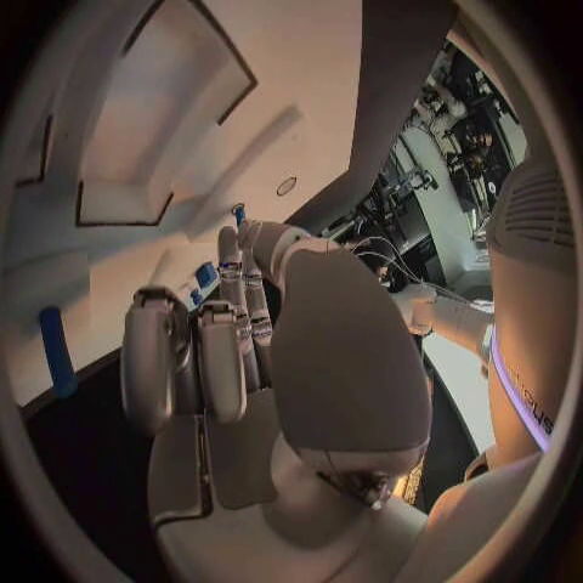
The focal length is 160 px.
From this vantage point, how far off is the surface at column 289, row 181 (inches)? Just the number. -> 5.6
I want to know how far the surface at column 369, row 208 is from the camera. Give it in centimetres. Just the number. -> 57.0
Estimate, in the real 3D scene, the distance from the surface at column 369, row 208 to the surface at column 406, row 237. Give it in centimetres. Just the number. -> 89.0
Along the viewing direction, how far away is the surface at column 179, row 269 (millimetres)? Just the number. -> 145
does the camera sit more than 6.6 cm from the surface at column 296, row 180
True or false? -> True
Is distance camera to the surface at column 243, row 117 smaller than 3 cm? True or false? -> False
